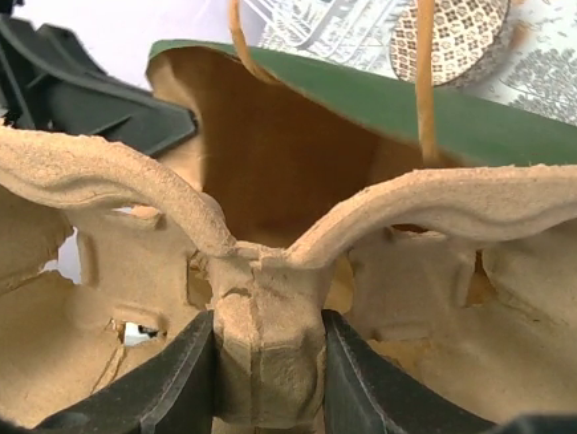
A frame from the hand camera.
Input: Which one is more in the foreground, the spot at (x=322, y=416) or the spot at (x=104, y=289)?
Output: spot at (x=322, y=416)
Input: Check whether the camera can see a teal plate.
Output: No
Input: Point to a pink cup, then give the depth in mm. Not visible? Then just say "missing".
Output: missing
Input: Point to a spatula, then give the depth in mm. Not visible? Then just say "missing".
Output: missing
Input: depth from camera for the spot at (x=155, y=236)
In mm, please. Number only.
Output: 156
